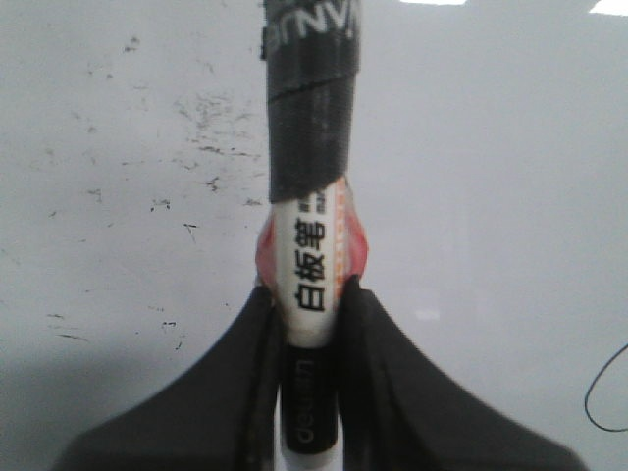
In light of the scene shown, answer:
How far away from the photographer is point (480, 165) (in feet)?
0.755

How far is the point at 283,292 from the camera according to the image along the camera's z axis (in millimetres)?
109

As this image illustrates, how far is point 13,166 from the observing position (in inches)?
8.10

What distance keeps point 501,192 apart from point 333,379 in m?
0.158

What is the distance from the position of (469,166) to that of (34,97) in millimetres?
191

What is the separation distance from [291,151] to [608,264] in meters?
0.233

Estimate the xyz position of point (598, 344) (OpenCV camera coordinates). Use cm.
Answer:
(16.3, 7.5, 27.9)

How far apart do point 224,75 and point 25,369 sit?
0.593 ft

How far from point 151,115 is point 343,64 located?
135 mm

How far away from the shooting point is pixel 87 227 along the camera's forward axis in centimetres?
22.0

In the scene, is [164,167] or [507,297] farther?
[507,297]

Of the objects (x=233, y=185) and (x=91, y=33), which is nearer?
(x=91, y=33)

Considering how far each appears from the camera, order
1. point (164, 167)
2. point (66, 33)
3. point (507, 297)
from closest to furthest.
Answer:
point (66, 33) → point (164, 167) → point (507, 297)

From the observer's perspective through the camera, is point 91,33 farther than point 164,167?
No

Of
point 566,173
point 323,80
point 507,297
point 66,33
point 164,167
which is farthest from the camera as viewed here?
point 507,297

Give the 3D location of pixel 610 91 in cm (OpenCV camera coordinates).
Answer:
(13.6, -5.6, 22.3)

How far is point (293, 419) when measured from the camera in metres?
0.117

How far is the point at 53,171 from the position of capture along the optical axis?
0.684 ft

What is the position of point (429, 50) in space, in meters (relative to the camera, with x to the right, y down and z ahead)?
(0.049, -0.070, 0.208)

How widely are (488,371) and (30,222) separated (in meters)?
0.251

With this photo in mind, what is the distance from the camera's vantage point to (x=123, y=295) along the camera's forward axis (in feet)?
0.773

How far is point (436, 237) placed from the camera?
24.3 centimetres

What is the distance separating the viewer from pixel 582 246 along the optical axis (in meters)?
0.253
